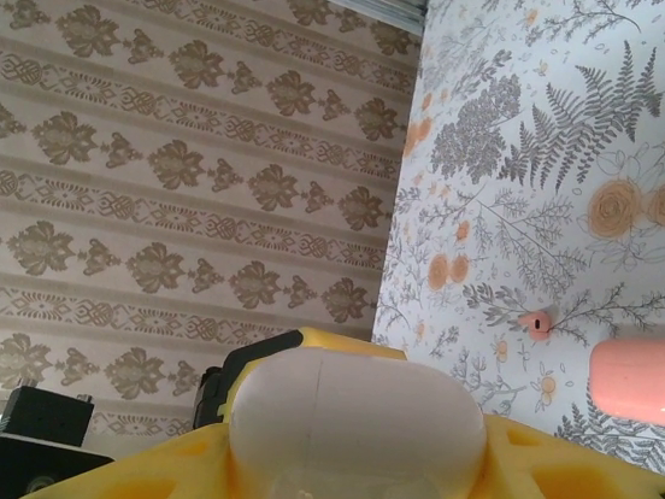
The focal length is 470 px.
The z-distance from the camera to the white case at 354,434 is seventy-eight millimetres.
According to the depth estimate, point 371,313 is seven hundred twenty-two millimetres from the camera.
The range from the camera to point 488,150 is four hundred fifty-nine millimetres.
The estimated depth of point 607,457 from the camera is seventy-one millimetres.
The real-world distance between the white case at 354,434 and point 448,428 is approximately sixteen millimetres.
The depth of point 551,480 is sixty-nine millimetres.
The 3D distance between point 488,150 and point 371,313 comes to three hundred forty-one millimetres.
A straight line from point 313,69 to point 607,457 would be seven hundred ten millimetres long.
